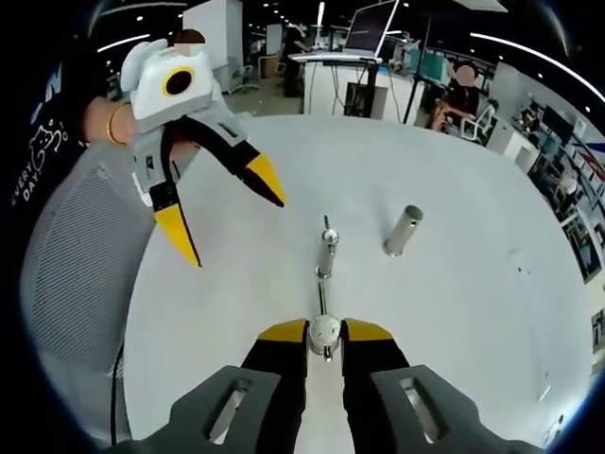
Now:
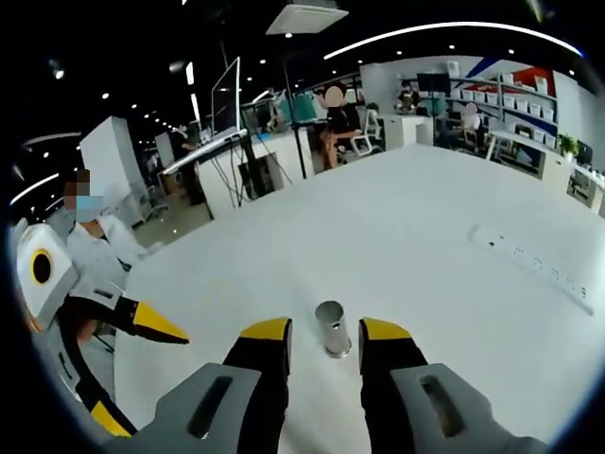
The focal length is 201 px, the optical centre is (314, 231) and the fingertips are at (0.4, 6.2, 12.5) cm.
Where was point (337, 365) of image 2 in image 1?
[387, 262]
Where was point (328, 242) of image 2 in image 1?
[416, 182]
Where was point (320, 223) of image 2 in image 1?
[416, 166]
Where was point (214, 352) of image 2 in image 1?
[293, 228]
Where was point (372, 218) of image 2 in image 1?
[455, 188]
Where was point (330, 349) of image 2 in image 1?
[388, 245]
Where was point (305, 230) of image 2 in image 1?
[403, 164]
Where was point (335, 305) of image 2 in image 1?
[417, 209]
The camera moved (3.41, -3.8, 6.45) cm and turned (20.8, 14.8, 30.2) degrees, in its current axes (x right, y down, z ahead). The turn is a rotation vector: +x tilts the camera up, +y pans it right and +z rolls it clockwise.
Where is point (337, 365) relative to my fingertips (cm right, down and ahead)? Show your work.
Match in image 1: (387, 262)
Lens distortion: too large to triangulate
Depth ≈ 14.7 cm
Right of the camera ≈ 2.0 cm
Down from the camera ≈ 11.8 cm
From the fingertips = (right, down, depth) - fingertips = (2.0, 11.8, 14.7) - (0.4, 6.2, 12.5) = (1.6, 5.6, 2.2) cm
Between the fingers? no
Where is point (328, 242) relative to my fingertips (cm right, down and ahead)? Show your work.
Match in image 1: (416, 182)
Lens distortion: too large to triangulate
Depth ≈ 29.8 cm
Right of the camera = (x - centre x) × depth / focal length = (328 - 314) × 29.8 / 201 = 2.1 cm
Down from the camera = (y - centre y) × depth / focal length = (242 - 231) × 29.8 / 201 = 1.6 cm
From the fingertips = (right, down, depth) - fingertips = (2.1, 1.6, 29.8) - (0.4, 6.2, 12.5) = (1.7, -4.6, 17.3) cm
Between the fingers? no
